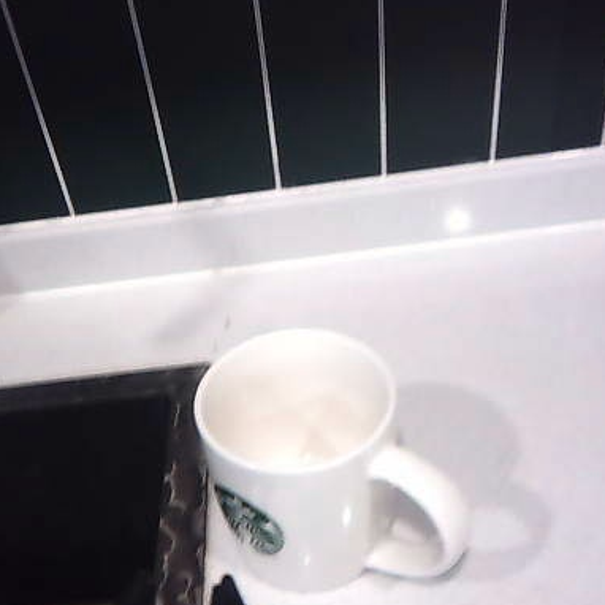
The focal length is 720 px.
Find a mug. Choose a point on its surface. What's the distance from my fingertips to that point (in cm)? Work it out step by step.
Where the fingertips would meet: pixel (188, 602), depth ≈ 9.6 cm
Mug: pixel (295, 407), depth ≈ 35.0 cm
Forward = object depth - fingertip depth = 35.0 - 9.6 = 25.4 cm
Right of the fingertips ≈ 2.8 cm
Down from the fingertips ≈ 0.4 cm
Total distance = √(forward² + right² + down²) = √(25.4² + 2.8² + 0.4²) = 25.6 cm
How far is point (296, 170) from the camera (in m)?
0.520
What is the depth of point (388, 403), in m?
0.296
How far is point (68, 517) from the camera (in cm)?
50.8
